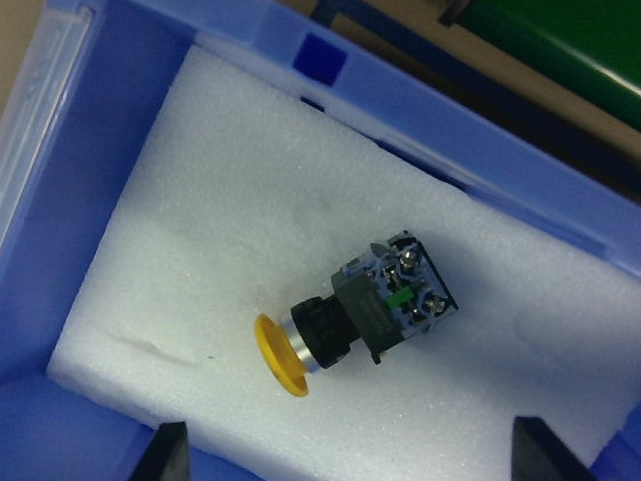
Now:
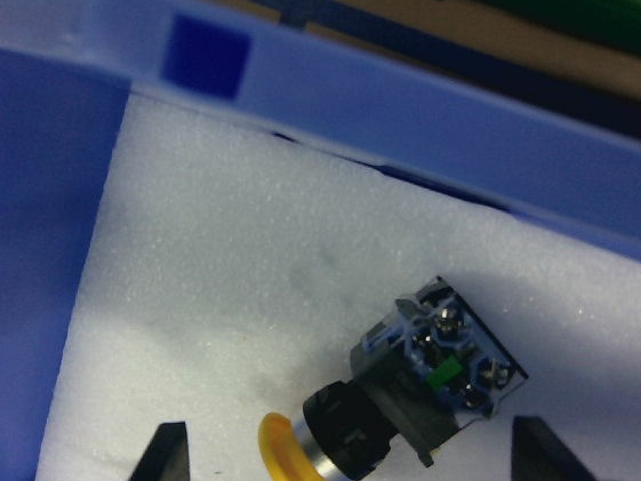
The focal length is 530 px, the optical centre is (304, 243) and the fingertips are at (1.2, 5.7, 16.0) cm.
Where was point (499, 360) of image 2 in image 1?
[440, 294]
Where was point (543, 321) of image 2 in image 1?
[474, 275]
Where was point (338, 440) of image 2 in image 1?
[317, 334]
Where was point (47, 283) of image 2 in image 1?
[98, 186]
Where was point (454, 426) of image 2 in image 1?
[400, 336]
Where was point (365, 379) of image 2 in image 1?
[342, 295]
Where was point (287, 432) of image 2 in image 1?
[277, 326]
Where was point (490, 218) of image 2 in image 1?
[451, 194]
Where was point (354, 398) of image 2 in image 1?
[332, 306]
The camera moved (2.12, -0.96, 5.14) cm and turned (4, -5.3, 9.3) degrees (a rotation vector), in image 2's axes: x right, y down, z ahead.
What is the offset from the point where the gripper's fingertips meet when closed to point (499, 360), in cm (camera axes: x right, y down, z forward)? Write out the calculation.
Same point in image 1: (440, 294)
Lens distortion: small
Corrected for the turn = (440, 294) rotated by (-4, 5.3, -9.3) degrees = (505, 306)
Parallax in y = 306 - 360 = -54 px
Pixels from centre = 306 - 243 = 63 px
Depth = (focal length * move down - pixels from centre * move ahead) / parallax = (530 * (-0.96) - 63 * 5.14) / (-54) = (-508.8 - 323.82) / (-54) = -832.62 / (-54) = 15.4 cm
Right of the camera = (x - centre x) * depth / focal length = (499 - 304) * 15.4 / 530 = 5.7 cm
Down from the camera = (y - centre y) * depth / focal length = (360 - 243) * 15.4 / 530 = 3.4 cm
From the fingertips = (right, down, depth) - fingertips = (5.7, 3.4, 15.4) - (1.2, 5.7, 16.0) = (4.5, -2.3, -0.6) cm
Between the fingers? no
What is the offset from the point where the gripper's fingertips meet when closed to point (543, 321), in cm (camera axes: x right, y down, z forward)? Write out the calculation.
Same point in image 1: (474, 275)
Lens distortion: small
Corrected for the turn = (474, 275) rotated by (-4, 5.3, -9.3) degrees = (537, 281)
Parallax in y = 281 - 321 = -40 px
Pixels from centre = 281 - 243 = 38 px
Depth = (focal length * move down - pixels from centre * move ahead) / parallax = (530 * (-0.96) - 38 * 5.14) / (-40) = (-508.8 - 195.32) / (-40) = -704.12 / (-40) = 17.6 cm
Right of the camera = (x - centre x) * depth / focal length = (543 - 304) * 17.6 / 530 = 7.9 cm
Down from the camera = (y - centre y) * depth / focal length = (321 - 243) * 17.6 / 530 = 2.6 cm
From the fingertips = (right, down, depth) - fingertips = (7.9, 2.6, 17.6) - (1.2, 5.7, 16.0) = (6.7, -3.1, 1.6) cm
Between the fingers? no
